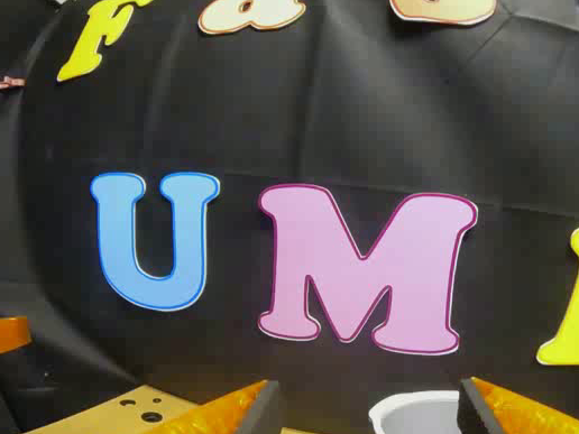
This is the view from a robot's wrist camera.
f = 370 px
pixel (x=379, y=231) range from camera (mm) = 552
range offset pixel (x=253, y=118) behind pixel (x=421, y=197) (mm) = 87
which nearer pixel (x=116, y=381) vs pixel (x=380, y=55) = pixel (x=380, y=55)
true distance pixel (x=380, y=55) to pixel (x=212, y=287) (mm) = 564
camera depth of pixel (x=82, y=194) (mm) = 766
